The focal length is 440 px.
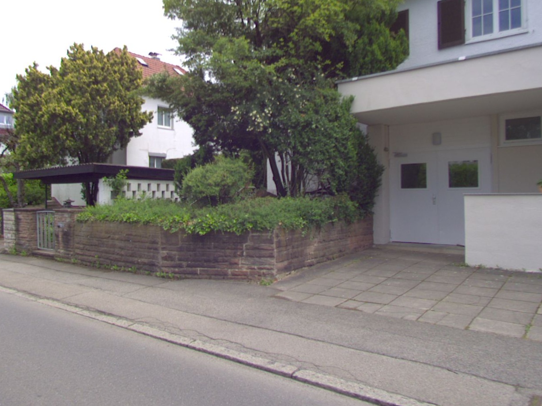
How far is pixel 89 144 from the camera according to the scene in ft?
56.9

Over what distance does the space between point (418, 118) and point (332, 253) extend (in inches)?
154

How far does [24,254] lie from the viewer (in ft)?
34.5

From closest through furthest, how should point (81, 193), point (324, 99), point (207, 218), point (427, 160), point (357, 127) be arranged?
1. point (207, 218)
2. point (324, 99)
3. point (357, 127)
4. point (427, 160)
5. point (81, 193)

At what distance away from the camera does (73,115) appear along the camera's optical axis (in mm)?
15835

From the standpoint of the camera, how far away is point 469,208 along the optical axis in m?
8.50

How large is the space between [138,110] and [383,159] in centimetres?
1158

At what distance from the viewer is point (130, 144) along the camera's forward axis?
20911 millimetres

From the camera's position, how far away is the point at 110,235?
8.50 m

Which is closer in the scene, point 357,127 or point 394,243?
point 357,127

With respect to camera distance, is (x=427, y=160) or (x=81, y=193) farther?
(x=81, y=193)

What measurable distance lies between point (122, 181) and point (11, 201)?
9.51m

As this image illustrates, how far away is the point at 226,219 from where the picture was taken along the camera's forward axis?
7.53m

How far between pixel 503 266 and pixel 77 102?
49.3 feet

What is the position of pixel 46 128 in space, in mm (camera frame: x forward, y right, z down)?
(16190, -8780, -2834)

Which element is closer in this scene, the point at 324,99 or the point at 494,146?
the point at 324,99

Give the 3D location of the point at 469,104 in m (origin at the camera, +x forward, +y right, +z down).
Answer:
(9.20, 3.83, -1.89)

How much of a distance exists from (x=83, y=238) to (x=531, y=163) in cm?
937

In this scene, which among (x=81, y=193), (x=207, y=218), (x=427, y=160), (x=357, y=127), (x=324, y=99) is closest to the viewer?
(x=207, y=218)

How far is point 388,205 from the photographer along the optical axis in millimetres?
11167

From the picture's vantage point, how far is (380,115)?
10.2m

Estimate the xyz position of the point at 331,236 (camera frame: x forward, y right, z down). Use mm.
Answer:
(9093, 1189, 648)

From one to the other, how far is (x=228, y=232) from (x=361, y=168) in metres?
3.67
